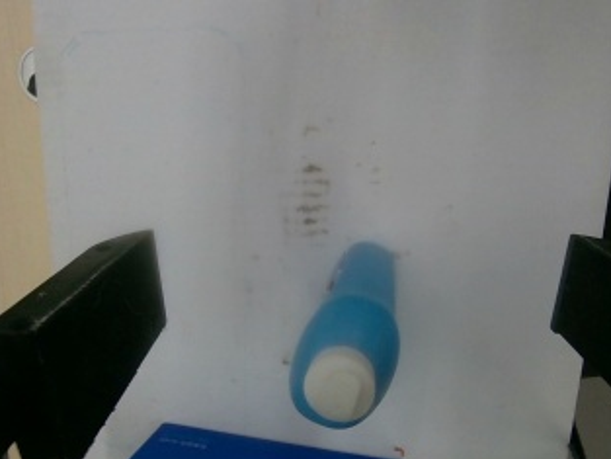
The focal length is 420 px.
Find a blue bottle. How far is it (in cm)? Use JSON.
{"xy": [344, 364], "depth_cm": 18.8}
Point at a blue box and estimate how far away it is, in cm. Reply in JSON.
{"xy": [184, 446], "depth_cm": 39.8}
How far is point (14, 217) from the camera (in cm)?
43.2
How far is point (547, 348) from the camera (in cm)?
35.6
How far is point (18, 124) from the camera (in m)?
0.417
